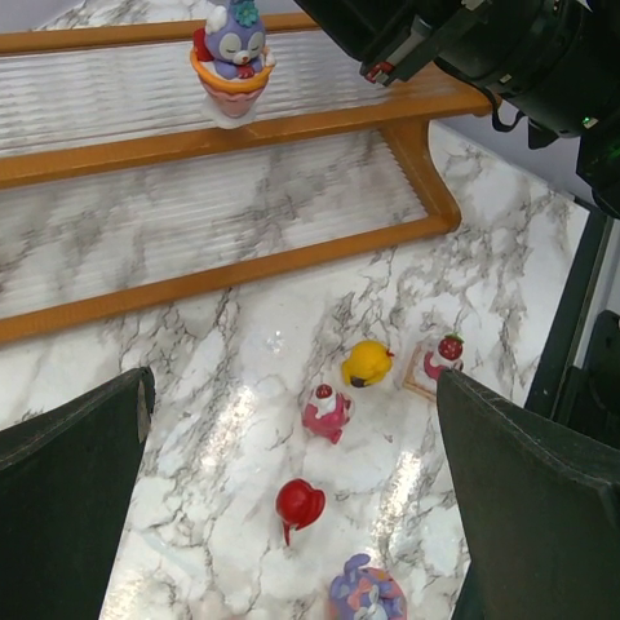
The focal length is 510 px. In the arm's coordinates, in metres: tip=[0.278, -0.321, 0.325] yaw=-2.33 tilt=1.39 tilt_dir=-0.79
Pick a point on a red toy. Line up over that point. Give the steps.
Red toy: pixel (301, 503)
Going straight down, the gripper lands at: (236, 521)
Offset right in the picture ≈ 0.045 m
Offset up in the picture ≈ 0.008 m
Picture right, in the arm's axes = (cos(yaw), sin(yaw)) = (cos(-2.33), sin(-2.33)) = (-0.688, -0.725)
Picture up, in the arm's axes = (-sin(yaw), cos(yaw)) = (0.725, -0.688)
Move = offset right × picture right + offset up × picture up = 0.045 × (-0.688, -0.725) + 0.008 × (0.725, -0.688) = (-0.025, -0.038) m
New position = tip + move = (0.278, -0.321) + (-0.025, -0.038) = (0.253, -0.359) m
Distance to move = √((-0.025)² + (-0.038)²) = 0.045 m
Lined up to begin with (within 0.02 m)? 0.045 ≥ 0.02, so no
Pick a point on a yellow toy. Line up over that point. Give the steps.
Yellow toy: pixel (367, 364)
Going straight down, the gripper lands at: (236, 521)
Offset right in the picture ≈ 0.101 m
Offset up in the picture ≈ 0.123 m
Picture right, in the arm's axes = (cos(yaw), sin(yaw)) = (cos(-2.33), sin(-2.33)) = (-0.688, -0.725)
Picture up, in the arm's axes = (-sin(yaw), cos(yaw)) = (0.725, -0.688)
Move = offset right × picture right + offset up × picture up = 0.101 × (-0.688, -0.725) + 0.123 × (0.725, -0.688) = (0.020, -0.158) m
New position = tip + move = (0.278, -0.321) + (0.020, -0.158) = (0.298, -0.479) m
Distance to move = √(0.020² + (-0.158)²) = 0.159 m
Lined up to begin with (within 0.02 m)? 0.159 ≥ 0.02, so no
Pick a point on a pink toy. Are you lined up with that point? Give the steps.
Pink toy: pixel (330, 410)
Going straight down, the gripper lands at: (236, 521)
Offset right in the picture ≈ 0.065 m
Offset up in the picture ≈ 0.078 m
Picture right, in the arm's axes = (cos(yaw), sin(yaw)) = (cos(-2.33), sin(-2.33)) = (-0.688, -0.725)
Picture up, in the arm's axes = (-sin(yaw), cos(yaw)) = (0.725, -0.688)
Move = offset right × picture right + offset up × picture up = 0.065 × (-0.688, -0.725) + 0.078 × (0.725, -0.688) = (0.012, -0.101) m
New position = tip + move = (0.278, -0.321) + (0.012, -0.101) = (0.290, -0.422) m
Distance to move = √(0.012² + (-0.101)²) = 0.102 m
Lined up (within 0.02 m)? 0.102 ≥ 0.02, so no
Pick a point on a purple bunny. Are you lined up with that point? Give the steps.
Purple bunny: pixel (235, 29)
Going straight down, the gripper lands at: (236, 521)
Offset right in the picture ≈ -0.033 m
Offset up in the picture ≈ 0.231 m
Picture right, in the arm's axes = (cos(yaw), sin(yaw)) = (cos(-2.33), sin(-2.33)) = (-0.688, -0.725)
Picture up, in the arm's axes = (-sin(yaw), cos(yaw)) = (0.725, -0.688)
Move = offset right × picture right + offset up × picture up = -0.033 × (-0.688, -0.725) + 0.231 × (0.725, -0.688) = (0.190, -0.135) m
New position = tip + move = (0.278, -0.321) + (0.190, -0.135) = (0.468, -0.456) m
Distance to move = √(0.190² + (-0.135)²) = 0.233 m
Lined up (within 0.02 m)? 0.233 ≥ 0.02, so no
